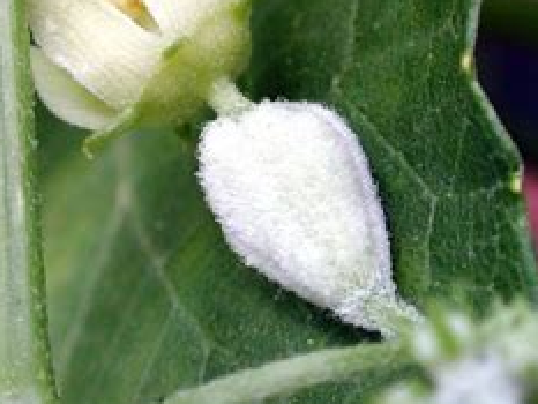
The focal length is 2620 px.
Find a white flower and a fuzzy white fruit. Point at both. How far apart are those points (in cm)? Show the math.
White flower: pixel (144, 24), depth: about 12.7 cm
Fuzzy white fruit: pixel (303, 208), depth: about 11.9 cm
Difference across the image: about 1.1 cm
Depth difference = 12.7 - 11.9 = 0.8 cm
Straight-line distance = sqrt(difference across the image^2 + depth difference^2) = sqrt(1.1^2 + 0.8^2) = 1.4 cm
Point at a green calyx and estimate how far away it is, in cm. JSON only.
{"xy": [195, 65], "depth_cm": 12.4}
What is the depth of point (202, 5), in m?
0.12
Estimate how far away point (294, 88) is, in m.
0.13
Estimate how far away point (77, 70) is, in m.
0.12
